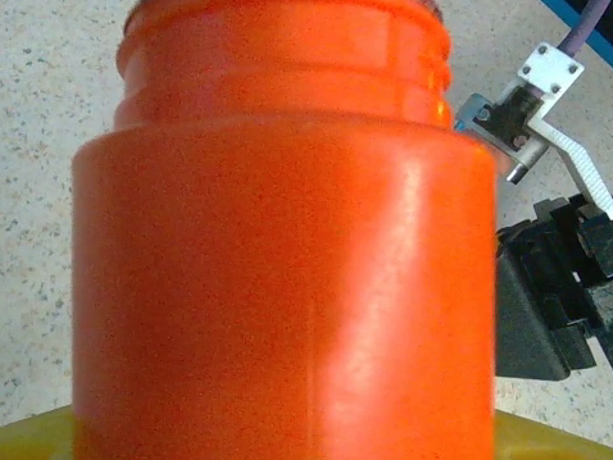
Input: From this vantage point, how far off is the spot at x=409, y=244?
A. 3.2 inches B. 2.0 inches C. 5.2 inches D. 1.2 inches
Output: B. 2.0 inches
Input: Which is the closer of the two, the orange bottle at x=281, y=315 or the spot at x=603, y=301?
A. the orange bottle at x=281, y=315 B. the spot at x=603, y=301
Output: A. the orange bottle at x=281, y=315
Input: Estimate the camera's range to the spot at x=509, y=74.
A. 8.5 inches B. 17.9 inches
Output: B. 17.9 inches
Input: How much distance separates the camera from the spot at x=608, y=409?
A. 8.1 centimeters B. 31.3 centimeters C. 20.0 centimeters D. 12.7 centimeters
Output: B. 31.3 centimeters
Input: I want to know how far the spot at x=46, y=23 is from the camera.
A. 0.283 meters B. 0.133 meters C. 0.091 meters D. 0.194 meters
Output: A. 0.283 meters
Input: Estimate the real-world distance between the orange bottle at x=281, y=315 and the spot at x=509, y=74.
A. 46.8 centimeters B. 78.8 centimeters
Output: A. 46.8 centimeters
